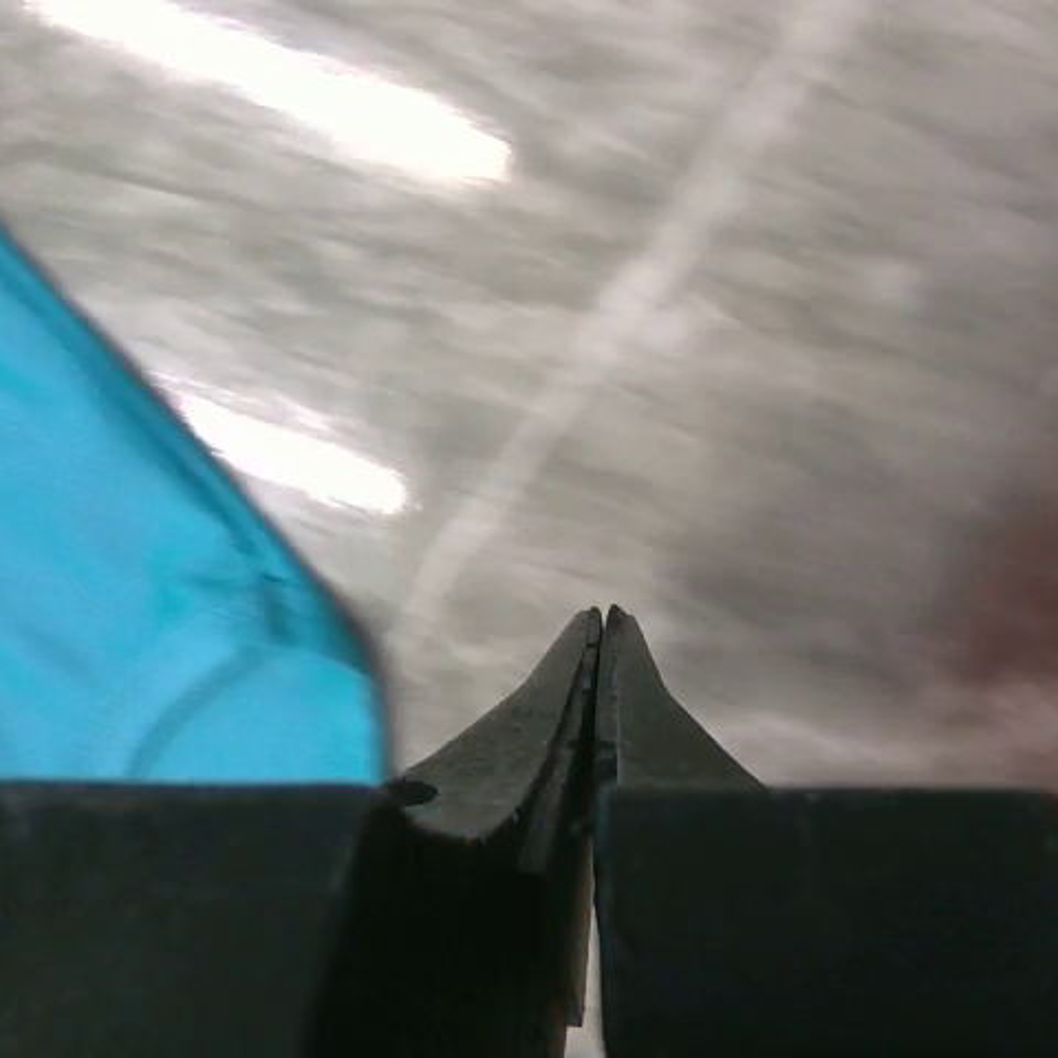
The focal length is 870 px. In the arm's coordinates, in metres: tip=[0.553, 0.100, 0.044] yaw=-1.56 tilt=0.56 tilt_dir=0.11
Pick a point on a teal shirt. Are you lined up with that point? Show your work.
Teal shirt: pixel (91, 574)
Going straight down, the gripper lands at: (615, 583)
Gap right in the image: about -0.109 m
Gap up in the image: about 0.000 m
Image right, in the arm's axes = (cos(yaw), sin(yaw)) = (cos(-1.56), sin(-1.56)) = (0.011, -1.000)
Image up, in the arm's axes = (-sin(yaw), cos(yaw)) = (1.000, 0.011)
Move = gap right * image right + gap up * image up = -0.109 * (0.011, -1.000) + 0.000 * (1.000, 0.011) = (-0.001, 0.109) m
New position = tip + move = (0.553, 0.100) + (-0.001, 0.109) = (0.552, 0.209) m
Length of the move = sqrt((-0.001)^2 + 0.109^2) = 0.109 m
Lined up (within 0.02 m)? 0.109 >= 0.02, so no
